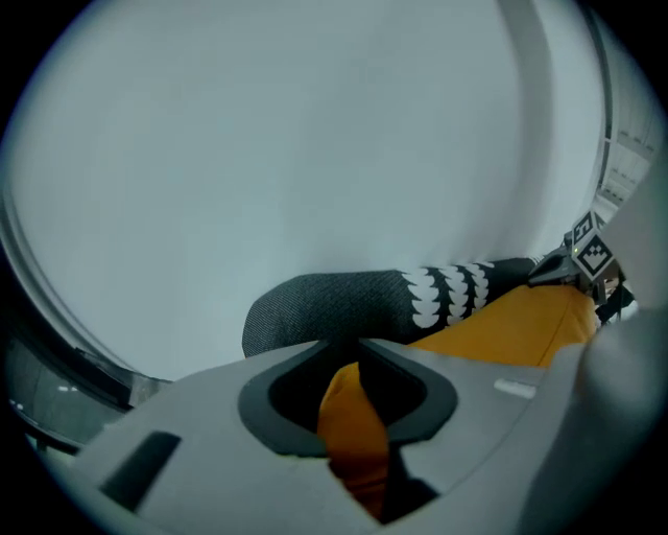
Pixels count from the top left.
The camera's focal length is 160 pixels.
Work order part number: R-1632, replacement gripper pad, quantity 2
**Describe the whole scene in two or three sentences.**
A wide-angle view looks past a grey gripper with dark jaws towards a smooth white surface. A dark textile with white leaf-like shapes lies there beside orange-yellow fabric, and a piece of orange fabric also shows between the jaws. At the right, another dark gripper with black-and-white square markers is at the orange-yellow fabric.

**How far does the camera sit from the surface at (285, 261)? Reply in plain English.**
Estimated at 154 millimeters.

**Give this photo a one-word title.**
Fabric

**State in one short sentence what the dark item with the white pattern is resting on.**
It is resting on a large, smooth white surface.

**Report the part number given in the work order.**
R-1632

